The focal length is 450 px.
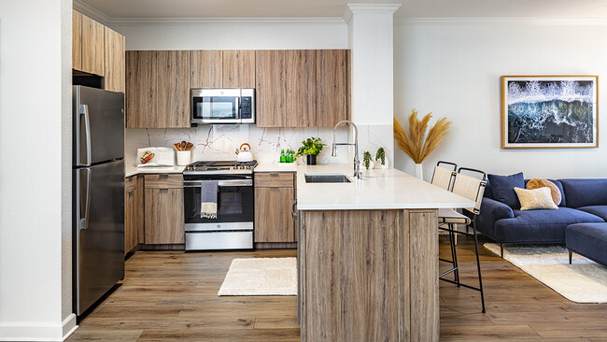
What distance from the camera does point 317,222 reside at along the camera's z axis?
2.55 m

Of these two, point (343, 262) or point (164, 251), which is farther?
point (164, 251)

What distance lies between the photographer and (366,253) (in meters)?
2.57

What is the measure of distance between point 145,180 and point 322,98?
2.16m

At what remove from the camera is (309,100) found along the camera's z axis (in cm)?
517

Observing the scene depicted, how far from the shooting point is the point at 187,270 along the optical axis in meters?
4.23

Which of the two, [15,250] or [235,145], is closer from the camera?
[15,250]

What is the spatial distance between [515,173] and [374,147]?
194 centimetres

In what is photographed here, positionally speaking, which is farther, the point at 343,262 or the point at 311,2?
the point at 311,2

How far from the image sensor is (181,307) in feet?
10.8

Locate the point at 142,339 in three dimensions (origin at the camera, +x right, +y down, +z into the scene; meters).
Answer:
(-0.99, 1.04, 2.79)

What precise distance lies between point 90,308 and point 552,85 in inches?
216

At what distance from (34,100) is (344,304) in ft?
7.40

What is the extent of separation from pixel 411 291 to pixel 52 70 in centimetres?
254

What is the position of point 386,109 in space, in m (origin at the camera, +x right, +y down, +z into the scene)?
(0.92, -0.68, 5.04)

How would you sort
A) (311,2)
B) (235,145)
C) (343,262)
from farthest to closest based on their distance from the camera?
(235,145) → (311,2) → (343,262)

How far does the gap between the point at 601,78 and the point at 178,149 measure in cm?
523

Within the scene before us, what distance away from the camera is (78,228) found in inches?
119

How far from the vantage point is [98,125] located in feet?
10.7

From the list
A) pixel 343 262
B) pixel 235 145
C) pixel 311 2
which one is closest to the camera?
pixel 343 262

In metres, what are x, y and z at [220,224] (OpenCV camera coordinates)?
(-0.90, 0.58, 4.92)

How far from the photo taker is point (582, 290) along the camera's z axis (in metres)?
3.55

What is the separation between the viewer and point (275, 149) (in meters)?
5.55
